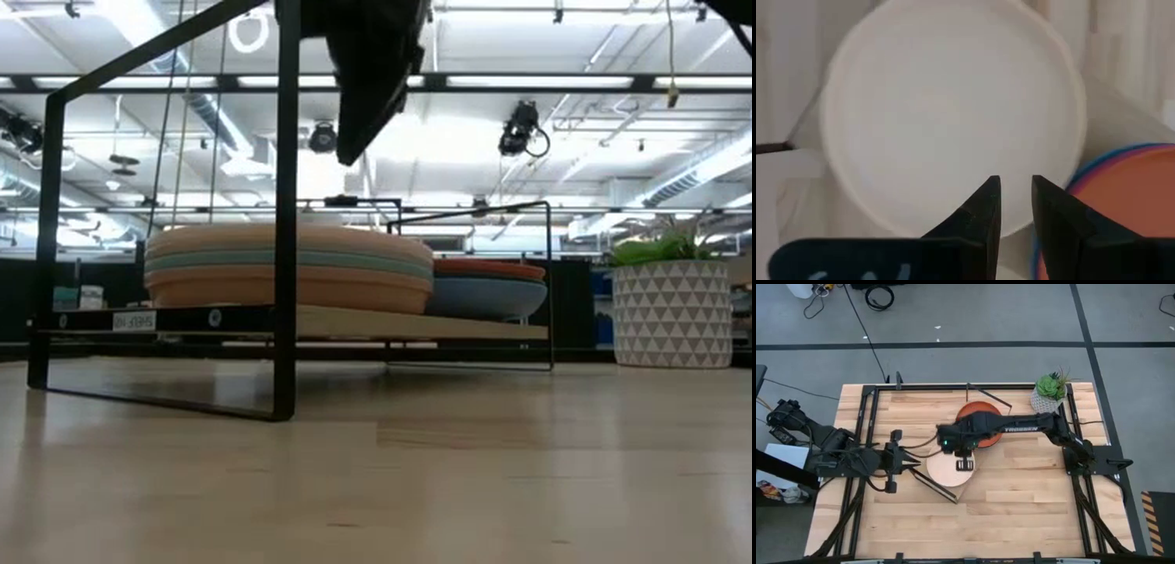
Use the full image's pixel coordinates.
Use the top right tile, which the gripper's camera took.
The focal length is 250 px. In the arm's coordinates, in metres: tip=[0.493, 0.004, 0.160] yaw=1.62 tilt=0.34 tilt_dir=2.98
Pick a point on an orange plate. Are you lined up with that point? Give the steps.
Orange plate: at (1151, 203)
Where the gripper would land: (996, 158)
Gap right in the image ~ 0.130 m
Gap up in the image ~ -0.036 m
Image right, in the arm's axes = (cos(yaw), sin(yaw)) = (cos(1.62), sin(1.62)) = (-0.049, 0.999)
Image up, in the arm's axes = (-sin(yaw), cos(yaw)) = (-0.999, -0.049)
Move = gap right * image right + gap up * image up = 0.130 * (-0.049, 0.999) + (-0.036) * (-0.999, -0.049) = (0.030, 0.132) m
New position = tip + move = (0.493, 0.004) + (0.030, 0.132) = (0.523, 0.136) m
Distance to move = sqrt(0.030**2 + 0.132**2) = 0.135 m
Lined up (within 0.02 m)? 0.135 >= 0.02, so no
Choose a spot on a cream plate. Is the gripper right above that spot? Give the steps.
Cream plate: at (951, 109)
Where the gripper would land: (996, 158)
Gap right in the image ~ -0.040 m
Gap up in the image ~ 0.042 m
Image right, in the arm's axes = (cos(yaw), sin(yaw)) = (cos(1.62), sin(1.62)) = (-0.049, 0.999)
Image up, in the arm's axes = (-sin(yaw), cos(yaw)) = (-0.999, -0.049)
Move = gap right * image right + gap up * image up = -0.040 * (-0.049, 0.999) + 0.042 * (-0.999, -0.049) = (-0.040, -0.042) m
New position = tip + move = (0.493, 0.004) + (-0.040, -0.042) = (0.453, -0.038) m
Distance to move = sqrt((-0.040)**2 + (-0.042)**2) = 0.058 m
Lined up (within 0.02 m)? 0.058 >= 0.02, so no
